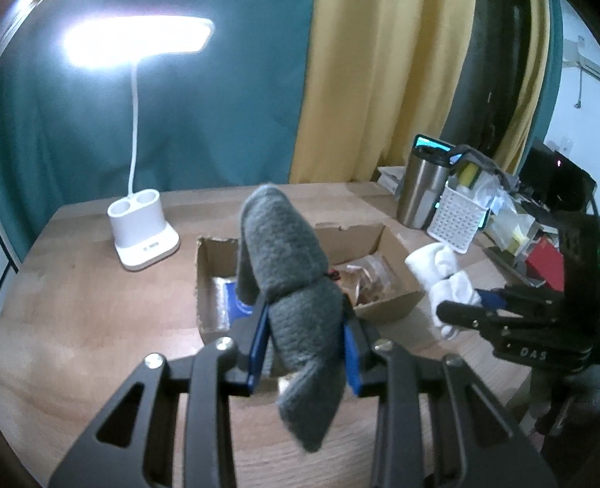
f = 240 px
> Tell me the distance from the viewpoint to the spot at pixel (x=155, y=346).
210 mm
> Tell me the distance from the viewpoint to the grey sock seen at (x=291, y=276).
93 mm
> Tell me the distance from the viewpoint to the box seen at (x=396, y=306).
245 mm
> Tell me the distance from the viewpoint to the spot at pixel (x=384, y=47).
362 mm
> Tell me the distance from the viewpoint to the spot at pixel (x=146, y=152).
383 mm
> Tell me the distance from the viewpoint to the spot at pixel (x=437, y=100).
468 mm
